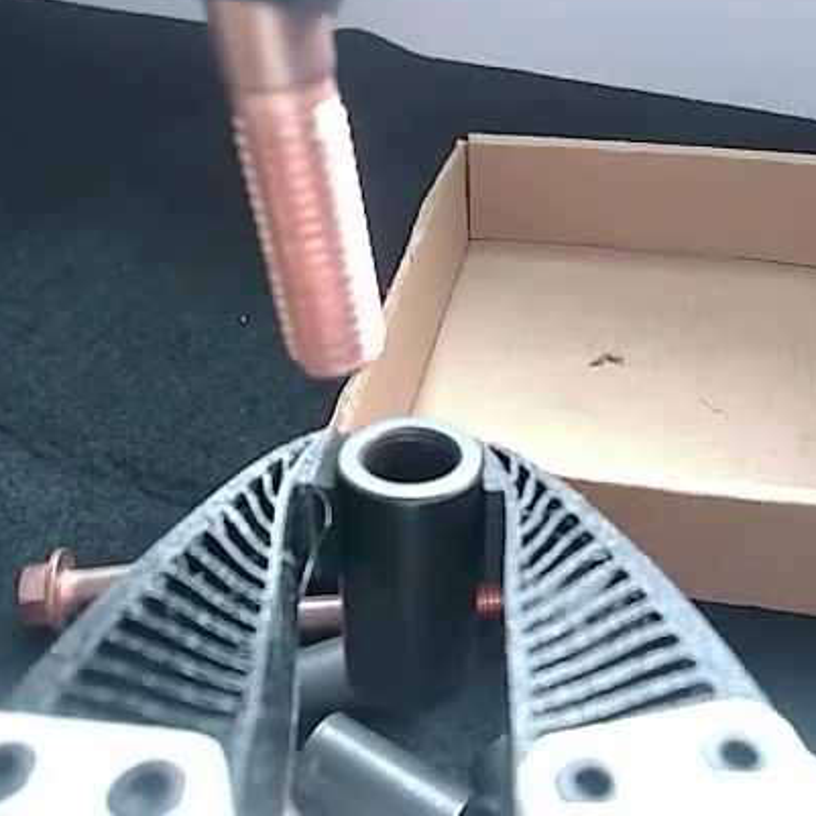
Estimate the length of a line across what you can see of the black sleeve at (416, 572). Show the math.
Actual span ≈ 4.0 cm
Endpoints: (416, 420), (416, 711)
Apparent span = 711 - 420 = 291 px
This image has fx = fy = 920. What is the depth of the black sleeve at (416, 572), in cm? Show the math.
Distance = focal length * actual span / apparent span = 920 * 4.0 / 291 = 12.6 cm
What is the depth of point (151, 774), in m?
0.073
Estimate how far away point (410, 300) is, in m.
0.283
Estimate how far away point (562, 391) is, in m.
0.292
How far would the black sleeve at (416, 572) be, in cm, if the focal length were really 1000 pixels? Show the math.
Distance = focal length * actual span / apparent span = 1000 * 4.0 / 291 = 13.7 cm
